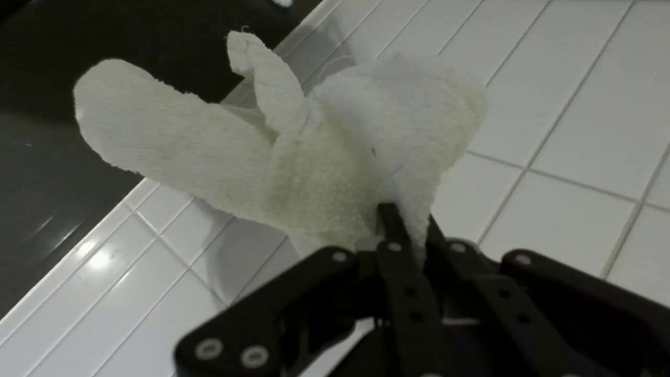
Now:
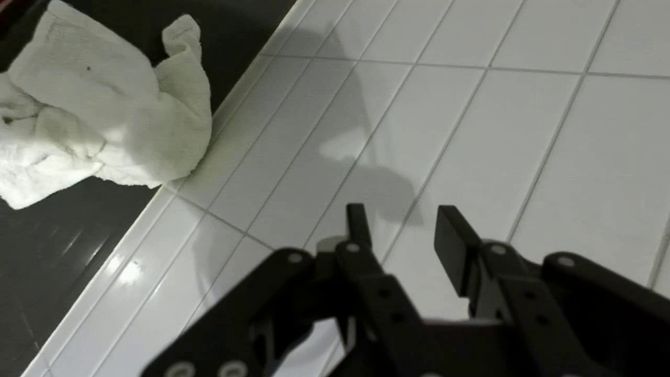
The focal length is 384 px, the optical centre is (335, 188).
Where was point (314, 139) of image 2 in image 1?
hidden
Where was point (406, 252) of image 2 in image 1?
hidden
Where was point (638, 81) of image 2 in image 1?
[572, 186]
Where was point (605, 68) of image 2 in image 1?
[546, 167]
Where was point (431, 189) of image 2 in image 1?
hidden
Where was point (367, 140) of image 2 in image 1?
hidden
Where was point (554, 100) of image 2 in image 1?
[496, 188]
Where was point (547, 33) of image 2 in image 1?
[503, 119]
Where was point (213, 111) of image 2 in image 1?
hidden
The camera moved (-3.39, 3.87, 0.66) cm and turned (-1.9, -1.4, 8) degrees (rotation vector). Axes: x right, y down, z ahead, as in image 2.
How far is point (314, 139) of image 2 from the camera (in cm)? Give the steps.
Same point in image 1: hidden, so can't triangulate
Depth by eye: about 39.7 cm
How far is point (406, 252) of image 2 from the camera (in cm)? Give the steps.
Same point in image 1: hidden, so can't triangulate
Depth by eye: about 28.3 cm
